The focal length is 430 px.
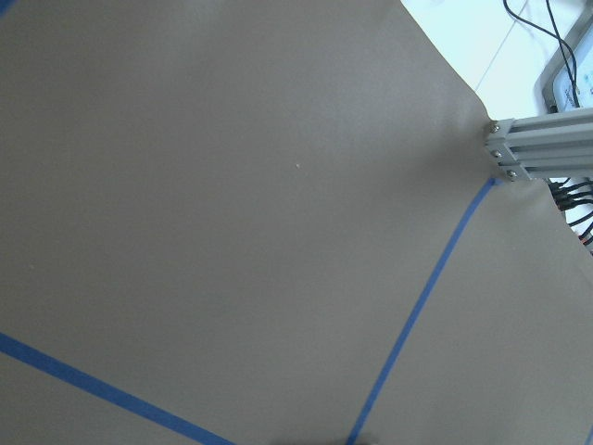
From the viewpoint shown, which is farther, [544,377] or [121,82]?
[544,377]

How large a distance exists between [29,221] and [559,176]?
0.46m

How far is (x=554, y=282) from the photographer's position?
1.732 ft

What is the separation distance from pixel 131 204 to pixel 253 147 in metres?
0.10

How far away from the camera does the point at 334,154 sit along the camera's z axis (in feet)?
1.21

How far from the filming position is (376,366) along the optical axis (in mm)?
409

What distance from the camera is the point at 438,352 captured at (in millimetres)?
446

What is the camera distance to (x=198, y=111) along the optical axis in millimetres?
313

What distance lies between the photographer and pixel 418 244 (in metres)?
0.42

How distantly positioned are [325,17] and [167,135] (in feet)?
0.55

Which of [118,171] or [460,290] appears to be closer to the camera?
[118,171]

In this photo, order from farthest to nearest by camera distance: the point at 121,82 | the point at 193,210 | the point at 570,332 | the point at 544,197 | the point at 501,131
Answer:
1. the point at 570,332
2. the point at 544,197
3. the point at 501,131
4. the point at 193,210
5. the point at 121,82

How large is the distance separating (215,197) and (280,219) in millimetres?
57

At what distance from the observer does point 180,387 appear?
12.67 inches

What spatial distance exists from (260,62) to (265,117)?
4.1cm

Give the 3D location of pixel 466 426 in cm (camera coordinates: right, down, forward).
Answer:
(18.8, 22.4, 47.5)

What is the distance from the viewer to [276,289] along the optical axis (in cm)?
35.4

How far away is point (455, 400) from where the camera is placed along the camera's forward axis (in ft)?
1.52

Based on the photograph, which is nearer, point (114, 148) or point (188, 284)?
point (114, 148)

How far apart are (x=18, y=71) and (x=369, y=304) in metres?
0.32

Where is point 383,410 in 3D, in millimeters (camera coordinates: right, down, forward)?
(84, 180, 417)

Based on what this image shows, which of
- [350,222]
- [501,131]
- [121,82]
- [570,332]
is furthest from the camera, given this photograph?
[570,332]

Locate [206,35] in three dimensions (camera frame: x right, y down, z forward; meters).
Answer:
(-0.065, -0.136, 0.311)
